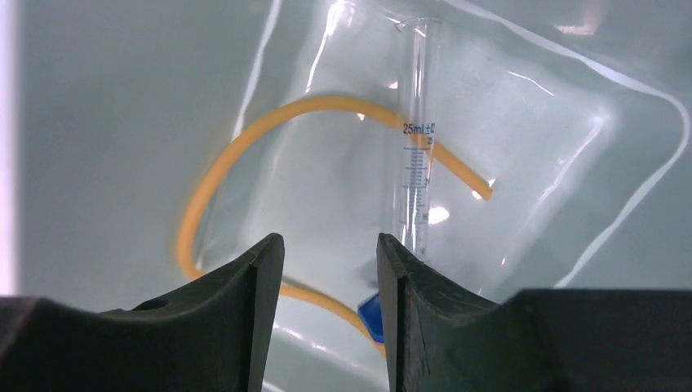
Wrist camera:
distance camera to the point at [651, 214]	7.5 inches
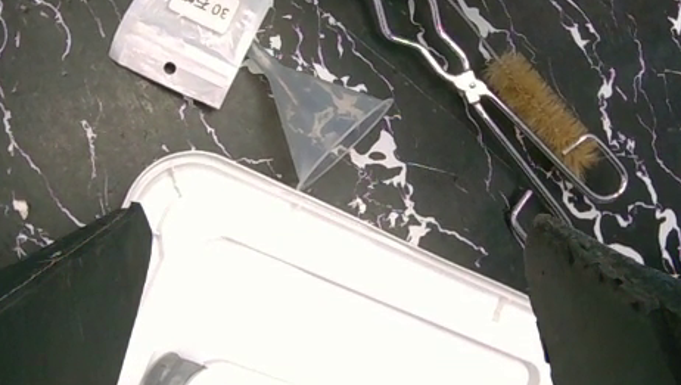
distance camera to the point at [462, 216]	14.5 inches
